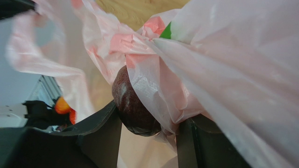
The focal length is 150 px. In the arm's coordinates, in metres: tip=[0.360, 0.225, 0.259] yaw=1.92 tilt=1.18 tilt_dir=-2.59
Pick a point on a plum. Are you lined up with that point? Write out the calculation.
Plum: pixel (130, 105)
Where the gripper would land if it went straight down: (147, 100)
Offset right in the image ≈ 0.010 m, ignoring height (the point only appears left of the landing spot because of the viewpoint)
Offset up in the image ≈ -0.009 m
Image right, in the arm's axes = (cos(yaw), sin(yaw)) = (cos(1.92), sin(1.92)) = (-0.342, 0.940)
Image up, in the arm's axes = (-sin(yaw), cos(yaw)) = (-0.940, -0.342)
Move = offset right × image right + offset up × image up = 0.010 × (-0.342, 0.940) + (-0.009) × (-0.940, -0.342) = (0.005, 0.012) m
New position = tip + move = (0.360, 0.225) + (0.005, 0.012) = (0.365, 0.237) m
Length of the move = √(0.005² + 0.012²) = 0.013 m
Lined up (within 0.02 m)? 0.013 < 0.02, so yes
